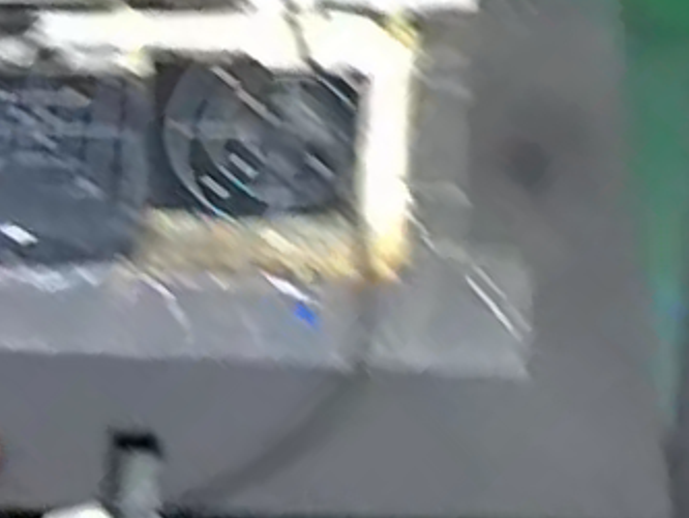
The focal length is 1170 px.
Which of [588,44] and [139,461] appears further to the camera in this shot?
[588,44]

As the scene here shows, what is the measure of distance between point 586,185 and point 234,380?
0.160m

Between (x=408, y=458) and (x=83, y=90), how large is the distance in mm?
205

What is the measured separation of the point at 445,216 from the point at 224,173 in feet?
0.297

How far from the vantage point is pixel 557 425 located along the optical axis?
43.6cm

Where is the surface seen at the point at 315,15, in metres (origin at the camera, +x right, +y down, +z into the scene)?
(-0.013, -0.104, 0.500)

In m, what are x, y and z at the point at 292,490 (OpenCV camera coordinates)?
(-0.019, 0.084, 0.431)

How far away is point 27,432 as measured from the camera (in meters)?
0.428

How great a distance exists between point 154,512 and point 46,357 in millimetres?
71

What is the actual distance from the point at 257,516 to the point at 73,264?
0.122 meters

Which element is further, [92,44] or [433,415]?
[92,44]

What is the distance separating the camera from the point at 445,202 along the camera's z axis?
1.553 feet

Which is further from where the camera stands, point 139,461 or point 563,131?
point 563,131

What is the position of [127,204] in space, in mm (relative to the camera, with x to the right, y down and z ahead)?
(-88, -22, 469)

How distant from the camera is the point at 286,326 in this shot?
45.2 centimetres

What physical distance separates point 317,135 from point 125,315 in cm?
10.8

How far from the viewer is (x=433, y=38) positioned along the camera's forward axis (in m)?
0.503

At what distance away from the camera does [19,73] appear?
1.619ft

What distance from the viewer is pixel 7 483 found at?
419 mm

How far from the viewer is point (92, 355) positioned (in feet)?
1.445

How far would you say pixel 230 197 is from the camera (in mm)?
469
